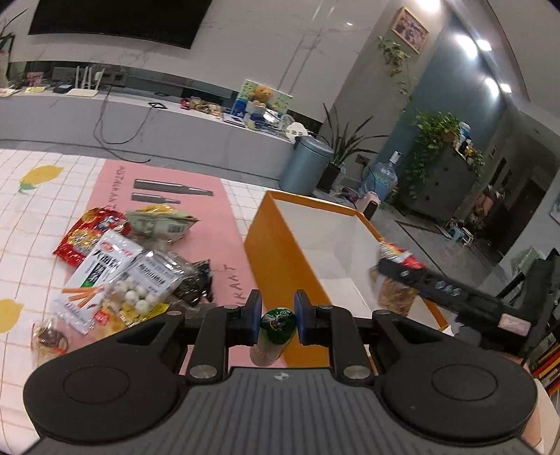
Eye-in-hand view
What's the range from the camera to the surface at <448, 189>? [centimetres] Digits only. 264.9
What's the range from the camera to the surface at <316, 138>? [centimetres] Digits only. 203.8
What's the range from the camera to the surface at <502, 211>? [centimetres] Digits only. 372.6
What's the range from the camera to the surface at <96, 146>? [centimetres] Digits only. 120.6
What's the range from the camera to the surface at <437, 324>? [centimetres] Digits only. 33.0
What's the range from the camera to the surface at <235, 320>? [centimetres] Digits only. 10.3
